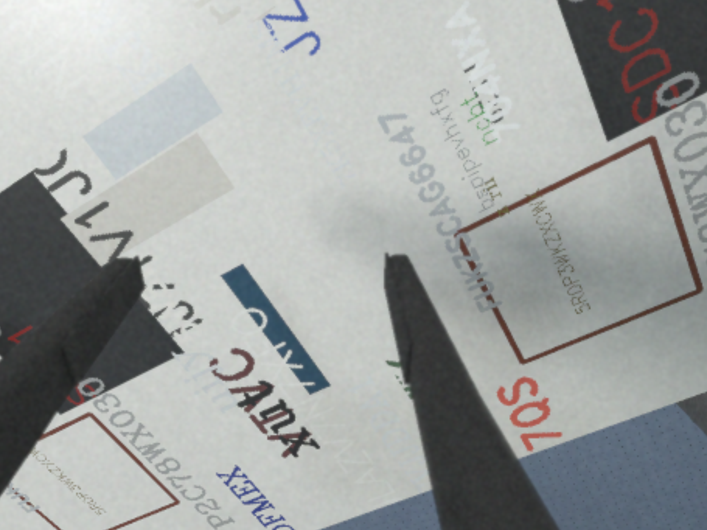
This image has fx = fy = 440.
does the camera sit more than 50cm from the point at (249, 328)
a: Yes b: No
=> b
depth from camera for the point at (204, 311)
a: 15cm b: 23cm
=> b
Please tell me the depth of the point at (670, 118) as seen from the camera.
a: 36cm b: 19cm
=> b
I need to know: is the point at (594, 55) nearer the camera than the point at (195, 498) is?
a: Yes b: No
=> a
